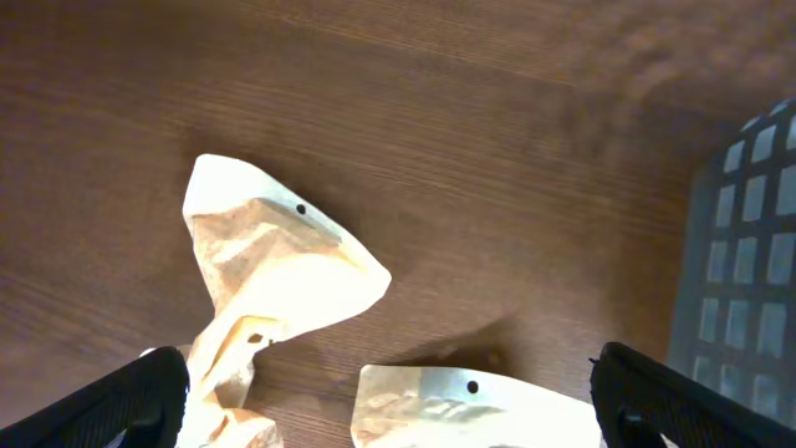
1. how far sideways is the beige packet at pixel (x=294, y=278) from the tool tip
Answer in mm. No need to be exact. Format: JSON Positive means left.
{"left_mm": 64}
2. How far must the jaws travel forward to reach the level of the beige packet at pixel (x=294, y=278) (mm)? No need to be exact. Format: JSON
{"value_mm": 138}
